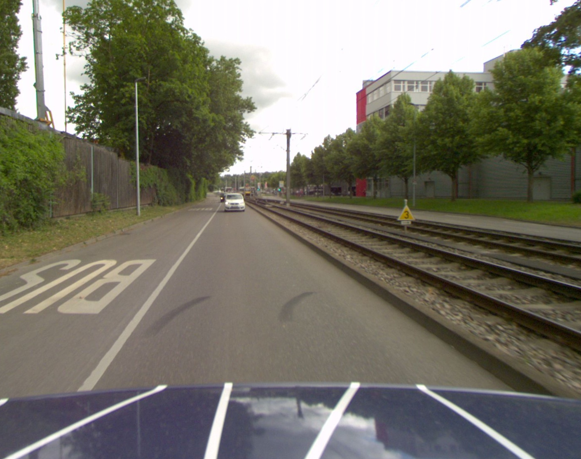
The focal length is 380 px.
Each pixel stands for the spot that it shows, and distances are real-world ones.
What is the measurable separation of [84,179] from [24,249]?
619 centimetres

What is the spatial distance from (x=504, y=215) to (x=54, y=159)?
2853 centimetres

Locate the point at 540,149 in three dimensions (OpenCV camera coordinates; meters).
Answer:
(17.32, -5.86, 29.84)

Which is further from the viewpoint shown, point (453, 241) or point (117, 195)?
point (117, 195)

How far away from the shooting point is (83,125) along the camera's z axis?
3507cm

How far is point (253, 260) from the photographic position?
368 inches

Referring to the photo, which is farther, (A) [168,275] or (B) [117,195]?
(B) [117,195]

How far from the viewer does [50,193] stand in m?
10.4

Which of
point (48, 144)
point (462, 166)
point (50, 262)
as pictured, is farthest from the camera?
point (462, 166)

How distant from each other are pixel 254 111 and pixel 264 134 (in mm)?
6974

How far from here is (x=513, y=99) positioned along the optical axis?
101ft

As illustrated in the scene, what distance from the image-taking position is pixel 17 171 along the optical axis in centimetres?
859

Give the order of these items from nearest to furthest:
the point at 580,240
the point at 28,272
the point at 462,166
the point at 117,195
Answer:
the point at 28,272
the point at 580,240
the point at 117,195
the point at 462,166

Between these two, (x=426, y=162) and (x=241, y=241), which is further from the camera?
(x=426, y=162)

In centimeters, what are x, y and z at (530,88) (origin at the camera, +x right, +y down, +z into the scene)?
(1731, -1058, 3038)

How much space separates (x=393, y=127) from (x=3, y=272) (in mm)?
46886

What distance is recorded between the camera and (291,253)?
407 inches

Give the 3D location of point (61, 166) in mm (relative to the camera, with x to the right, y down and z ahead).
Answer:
(-8360, -2232, 12241)

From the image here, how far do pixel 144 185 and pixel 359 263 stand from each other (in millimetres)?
19963

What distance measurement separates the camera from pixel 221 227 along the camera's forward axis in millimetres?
17473

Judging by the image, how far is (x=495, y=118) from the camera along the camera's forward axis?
1234 inches

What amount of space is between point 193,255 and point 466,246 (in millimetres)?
7619

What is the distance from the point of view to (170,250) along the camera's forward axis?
35.1ft
